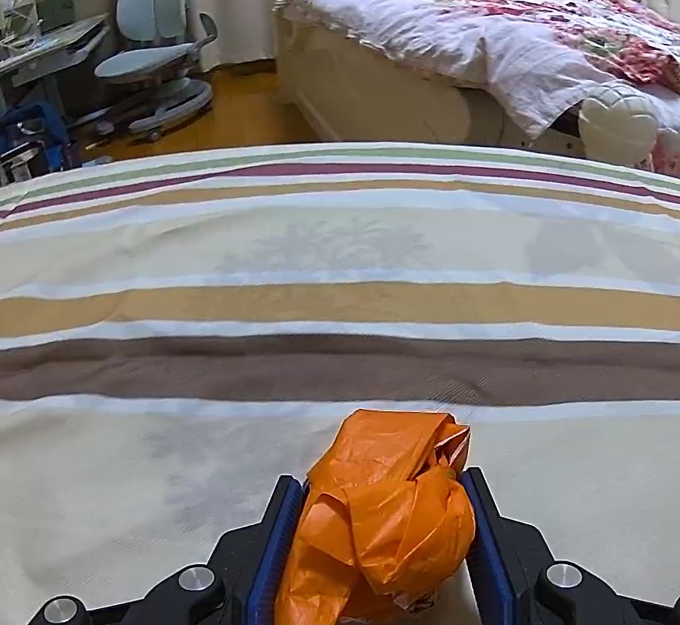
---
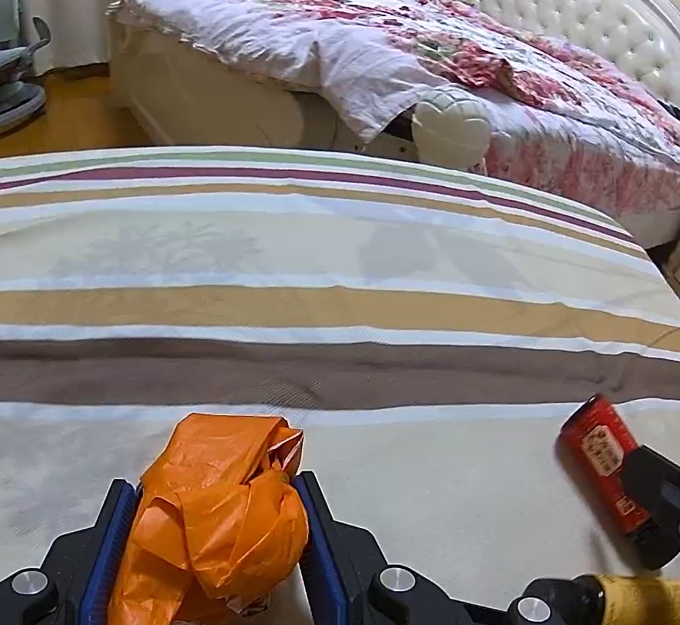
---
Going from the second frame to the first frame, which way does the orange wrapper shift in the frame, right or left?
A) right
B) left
A) right
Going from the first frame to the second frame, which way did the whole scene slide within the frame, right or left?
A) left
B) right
A) left
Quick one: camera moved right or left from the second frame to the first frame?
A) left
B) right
A) left
